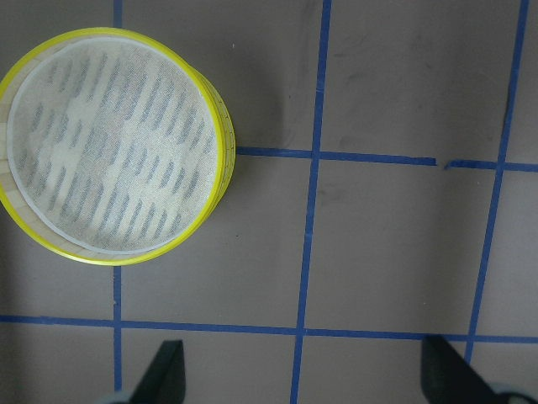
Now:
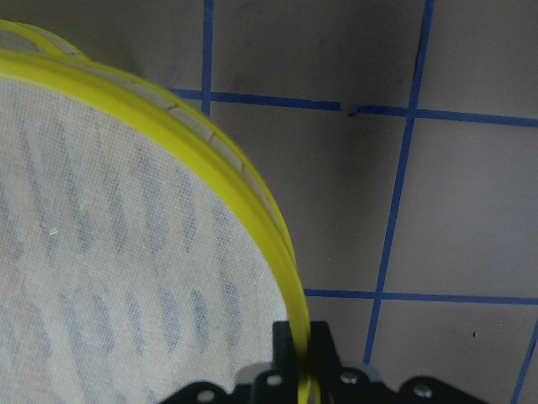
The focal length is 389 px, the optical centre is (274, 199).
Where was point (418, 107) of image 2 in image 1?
[506, 161]
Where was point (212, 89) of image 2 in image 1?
[321, 149]
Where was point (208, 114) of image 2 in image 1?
[316, 171]
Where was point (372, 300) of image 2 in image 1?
[465, 343]
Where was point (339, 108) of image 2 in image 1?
[434, 164]
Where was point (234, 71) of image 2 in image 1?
[341, 133]
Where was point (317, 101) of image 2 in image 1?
[414, 157]
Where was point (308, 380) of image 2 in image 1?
moved
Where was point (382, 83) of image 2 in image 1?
[474, 140]
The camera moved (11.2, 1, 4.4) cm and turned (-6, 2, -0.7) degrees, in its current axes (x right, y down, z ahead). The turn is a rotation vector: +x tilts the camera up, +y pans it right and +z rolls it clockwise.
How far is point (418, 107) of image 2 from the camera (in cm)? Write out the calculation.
In image 1: (506, 161)
Lens distortion: small
Corrected for the turn = (506, 161) rotated by (6, -2, 0.7) degrees = (492, 123)
Disparity in x = 492 - 418 = 74 px
Pixels from centre = 492 - 274 = 218 px
Depth = (focal length * move right - pixels from centre * move ahead) / disparity = (389 * 11.2 - 218 * 4.4) / 74 = (4356.8 - 959.2) / 74 = 3397.6 / 74 = 45.9 cm
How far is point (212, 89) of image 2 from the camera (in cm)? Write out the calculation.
In image 1: (321, 149)
Lens distortion: small
Corrected for the turn = (321, 149) rotated by (6, -2, 0.7) degrees = (309, 108)
Disparity in x = 309 - 212 = 97 px
Pixels from centre = 309 - 274 = 35 px
Depth = (focal length * move right - pixels from centre * move ahead) / disparity = (389 * 11.2 - 35 * 4.4) / 97 = (4356.8 - 154) / 97 = 4202.8 / 97 = 43.3 cm
